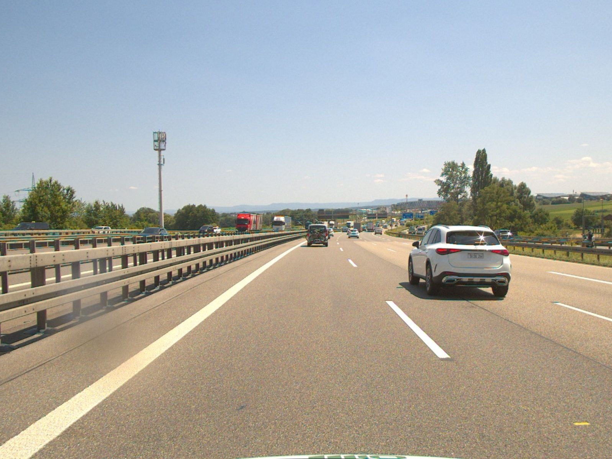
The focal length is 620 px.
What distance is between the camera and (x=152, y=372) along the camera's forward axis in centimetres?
658

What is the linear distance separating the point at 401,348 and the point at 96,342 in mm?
4130

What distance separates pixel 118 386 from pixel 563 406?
164 inches

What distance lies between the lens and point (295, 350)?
26.0 feet

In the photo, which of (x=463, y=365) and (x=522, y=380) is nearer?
(x=522, y=380)

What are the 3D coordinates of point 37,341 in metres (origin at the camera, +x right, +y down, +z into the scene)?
(-3.61, 1.44, 8.43)

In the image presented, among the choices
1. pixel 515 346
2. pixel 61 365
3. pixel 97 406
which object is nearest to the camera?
pixel 97 406

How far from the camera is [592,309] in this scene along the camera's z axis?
12.2 metres

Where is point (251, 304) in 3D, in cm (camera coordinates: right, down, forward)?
(-112, 146, 1276)

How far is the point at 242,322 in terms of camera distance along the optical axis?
410 inches

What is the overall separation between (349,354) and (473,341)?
6.80 ft

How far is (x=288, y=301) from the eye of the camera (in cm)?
1324

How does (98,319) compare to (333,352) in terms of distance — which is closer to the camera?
(333,352)

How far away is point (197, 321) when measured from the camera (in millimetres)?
10422

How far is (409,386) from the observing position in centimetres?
606

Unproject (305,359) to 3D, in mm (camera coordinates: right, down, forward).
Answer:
(-8, 1482, 7403)

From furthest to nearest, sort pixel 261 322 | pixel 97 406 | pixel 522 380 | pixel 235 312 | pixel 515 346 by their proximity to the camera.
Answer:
pixel 235 312 > pixel 261 322 > pixel 515 346 > pixel 522 380 > pixel 97 406

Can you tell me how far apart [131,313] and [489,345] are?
256 inches

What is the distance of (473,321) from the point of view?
34.5 feet

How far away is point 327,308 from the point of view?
39.9ft

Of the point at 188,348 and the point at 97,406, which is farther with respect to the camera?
the point at 188,348

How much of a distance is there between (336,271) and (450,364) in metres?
15.3

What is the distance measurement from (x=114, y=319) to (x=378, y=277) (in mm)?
10834
